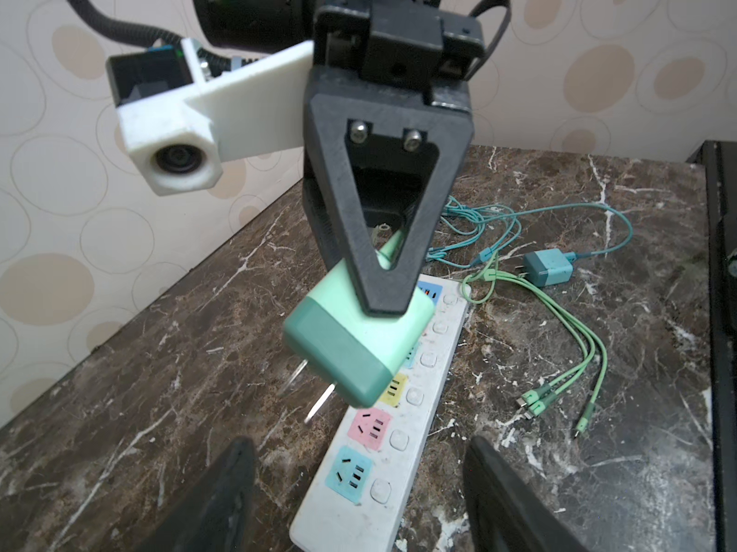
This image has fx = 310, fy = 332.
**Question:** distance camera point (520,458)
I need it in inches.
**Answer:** I'd estimate 11.4 inches.

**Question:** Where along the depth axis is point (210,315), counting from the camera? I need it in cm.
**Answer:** Roughly 48.4 centimetres from the viewpoint.

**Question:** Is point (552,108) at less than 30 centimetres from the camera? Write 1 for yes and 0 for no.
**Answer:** 0

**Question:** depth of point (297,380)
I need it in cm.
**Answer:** 38.0 centimetres from the camera.

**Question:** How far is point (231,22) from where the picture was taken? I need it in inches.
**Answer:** I'd estimate 6.4 inches.

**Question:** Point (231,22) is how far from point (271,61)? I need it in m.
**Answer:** I'd say 0.069 metres.

